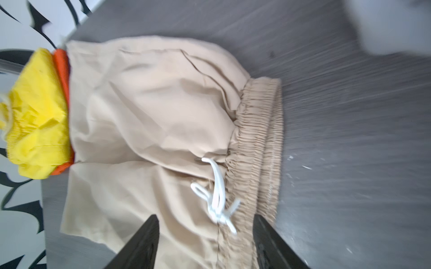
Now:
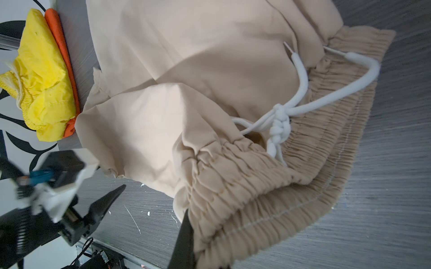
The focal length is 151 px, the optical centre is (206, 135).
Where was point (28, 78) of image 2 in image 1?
[22, 111]
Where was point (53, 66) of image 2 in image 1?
[53, 105]
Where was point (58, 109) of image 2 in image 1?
[51, 152]
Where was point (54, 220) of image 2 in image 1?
out of view
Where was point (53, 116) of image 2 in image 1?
[44, 159]
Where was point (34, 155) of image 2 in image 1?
[10, 188]
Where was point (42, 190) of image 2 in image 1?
out of view
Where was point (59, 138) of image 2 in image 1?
[44, 177]
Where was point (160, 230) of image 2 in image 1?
out of view
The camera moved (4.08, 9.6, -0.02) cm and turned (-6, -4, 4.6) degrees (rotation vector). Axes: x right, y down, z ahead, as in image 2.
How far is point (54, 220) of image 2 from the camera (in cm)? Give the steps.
Same point in image 1: out of view, so can't triangulate
Depth by eye ≈ 20.5 cm
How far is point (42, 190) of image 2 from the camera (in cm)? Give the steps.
Same point in image 1: out of view, so can't triangulate
Depth by eye ≈ 18.6 cm
